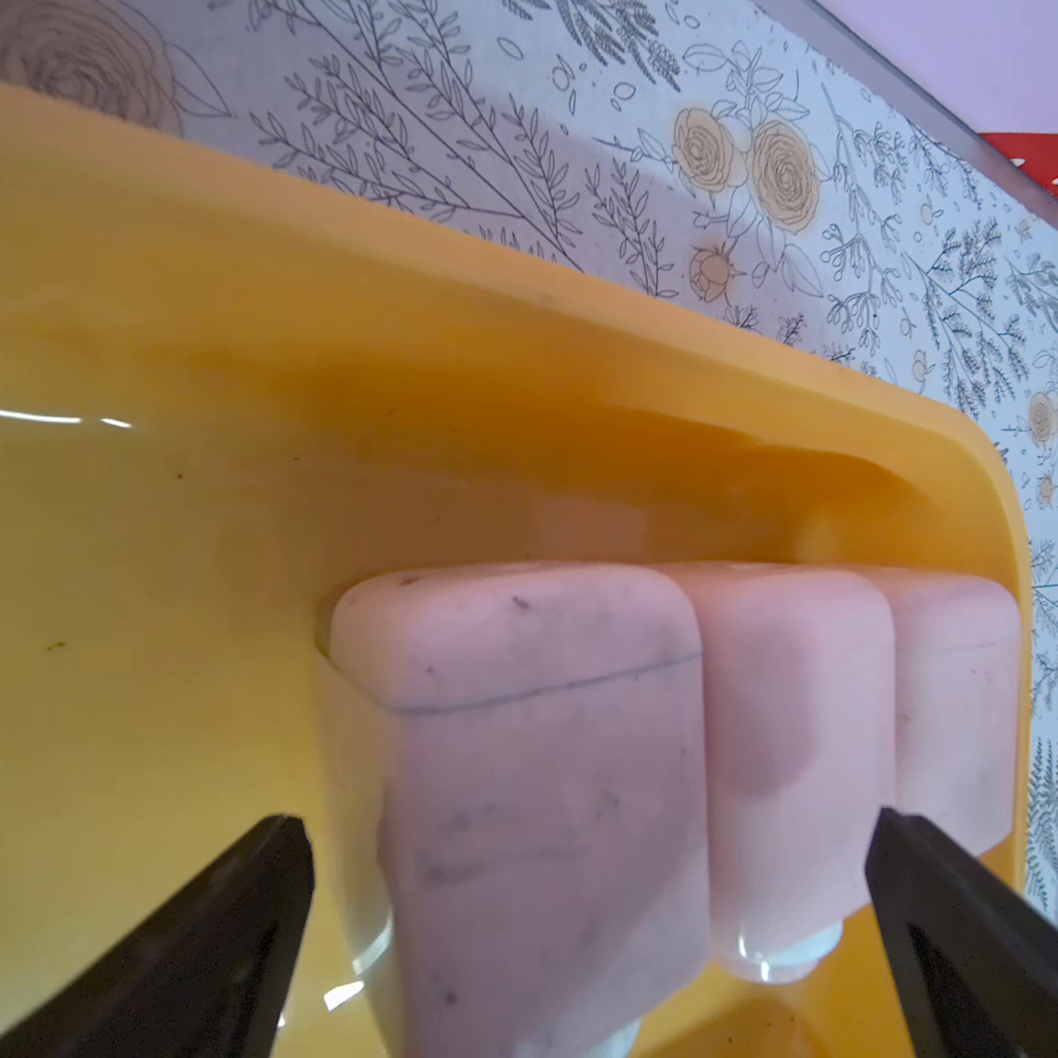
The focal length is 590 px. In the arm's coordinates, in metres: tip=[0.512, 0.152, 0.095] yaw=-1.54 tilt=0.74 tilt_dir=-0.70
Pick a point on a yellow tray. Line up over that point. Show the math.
Yellow tray: at (26, 595)
Going straight down, the gripper lands at: (589, 857)
Gap right in the image ~ -0.085 m
Gap up in the image ~ 0.038 m
Image right, in the arm's axes = (cos(yaw), sin(yaw)) = (cos(-1.54), sin(-1.54)) = (0.031, -1.000)
Image up, in the arm's axes = (-sin(yaw), cos(yaw)) = (1.000, 0.031)
Move = gap right * image right + gap up * image up = -0.085 * (0.031, -1.000) + 0.038 * (1.000, 0.031) = (0.035, 0.086) m
Target = tip + move = (0.512, 0.152) + (0.035, 0.086) = (0.547, 0.238) m
Length of the move = sqrt(0.035**2 + 0.086**2) = 0.093 m
Already lined up (within 0.02 m)? 0.093 >= 0.02, so no
